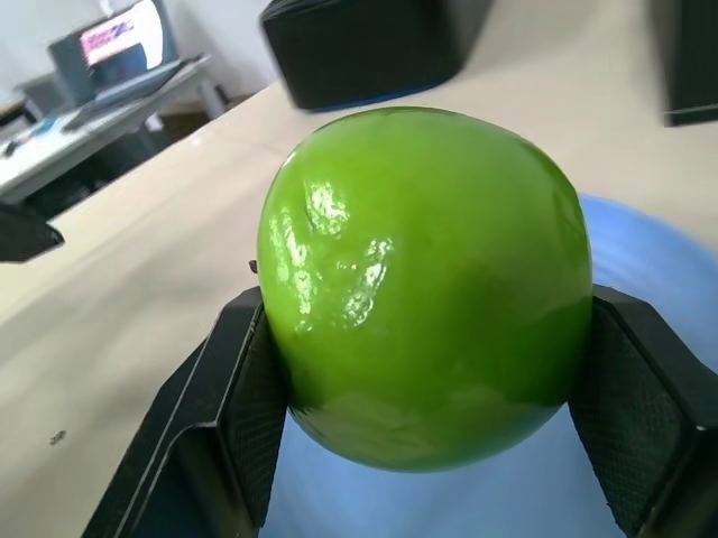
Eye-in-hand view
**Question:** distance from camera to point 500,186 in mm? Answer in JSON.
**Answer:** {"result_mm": 67}

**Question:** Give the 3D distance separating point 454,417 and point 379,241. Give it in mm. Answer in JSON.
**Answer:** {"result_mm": 30}

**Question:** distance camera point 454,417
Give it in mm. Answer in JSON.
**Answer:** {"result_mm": 68}

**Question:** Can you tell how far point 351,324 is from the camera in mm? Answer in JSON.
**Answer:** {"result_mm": 65}

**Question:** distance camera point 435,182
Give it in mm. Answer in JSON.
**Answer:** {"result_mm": 66}

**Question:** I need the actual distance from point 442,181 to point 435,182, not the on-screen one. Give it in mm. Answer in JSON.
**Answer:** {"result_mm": 1}

